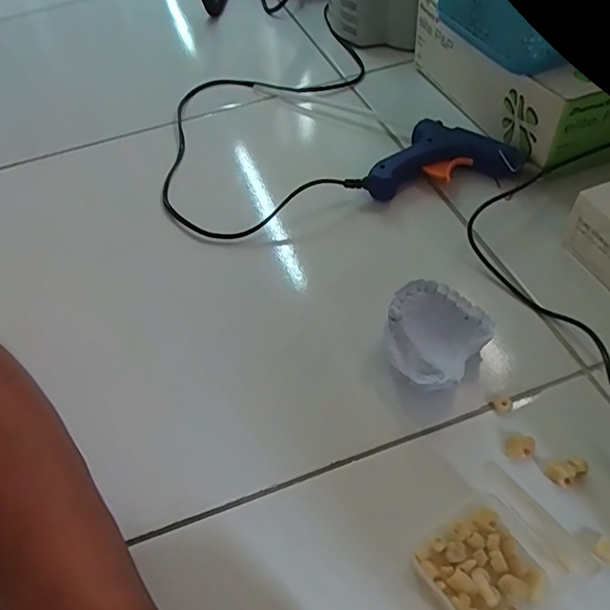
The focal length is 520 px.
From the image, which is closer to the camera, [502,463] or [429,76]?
[502,463]

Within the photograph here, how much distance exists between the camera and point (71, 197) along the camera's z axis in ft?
2.146

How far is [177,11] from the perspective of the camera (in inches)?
71.44

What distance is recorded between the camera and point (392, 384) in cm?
32.6

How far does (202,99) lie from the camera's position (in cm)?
58.5

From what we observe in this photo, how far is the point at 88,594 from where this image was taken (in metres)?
0.216

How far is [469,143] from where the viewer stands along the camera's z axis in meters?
0.441

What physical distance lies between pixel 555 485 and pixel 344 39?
0.540 m

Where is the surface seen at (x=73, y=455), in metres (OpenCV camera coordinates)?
(-0.118, 0.076, 0.263)

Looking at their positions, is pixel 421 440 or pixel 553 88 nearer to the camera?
pixel 421 440

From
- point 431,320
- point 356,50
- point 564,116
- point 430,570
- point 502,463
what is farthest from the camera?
point 356,50

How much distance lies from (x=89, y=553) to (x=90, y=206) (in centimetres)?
54.3

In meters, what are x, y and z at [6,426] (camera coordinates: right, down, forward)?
(-0.152, 0.062, 0.264)

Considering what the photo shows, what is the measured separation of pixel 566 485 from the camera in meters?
0.275

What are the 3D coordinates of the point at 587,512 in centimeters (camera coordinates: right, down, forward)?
(14.5, 10.7, 26.7)

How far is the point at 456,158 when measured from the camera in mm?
436

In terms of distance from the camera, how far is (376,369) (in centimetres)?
33.0

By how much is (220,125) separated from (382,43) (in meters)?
0.219

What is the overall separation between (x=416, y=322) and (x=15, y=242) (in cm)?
57.1

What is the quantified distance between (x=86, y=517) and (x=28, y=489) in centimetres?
3.5

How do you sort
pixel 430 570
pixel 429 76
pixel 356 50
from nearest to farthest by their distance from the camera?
pixel 430 570, pixel 429 76, pixel 356 50

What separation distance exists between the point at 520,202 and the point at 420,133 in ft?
0.353

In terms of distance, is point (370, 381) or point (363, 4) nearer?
point (370, 381)
